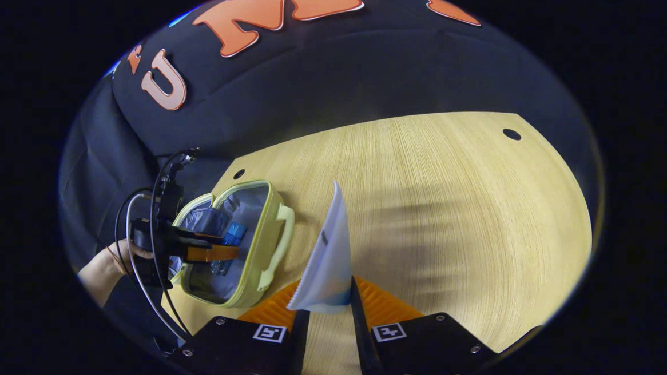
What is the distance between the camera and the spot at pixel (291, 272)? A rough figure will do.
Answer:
Looks like 0.27 m.
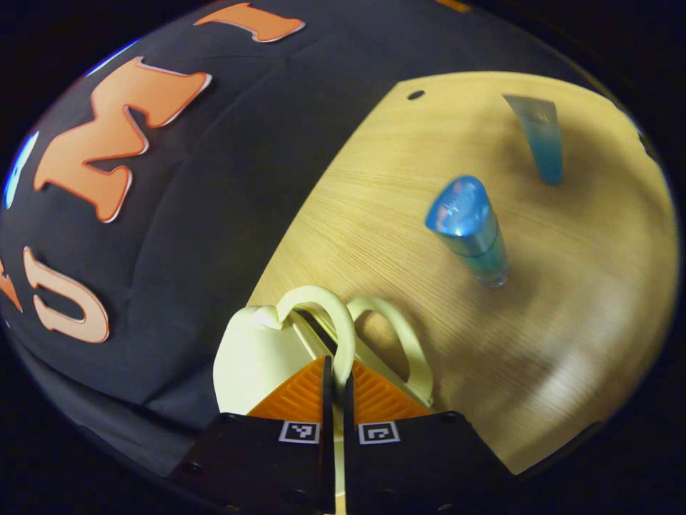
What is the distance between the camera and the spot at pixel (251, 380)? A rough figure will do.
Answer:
Looks like 0.15 m.
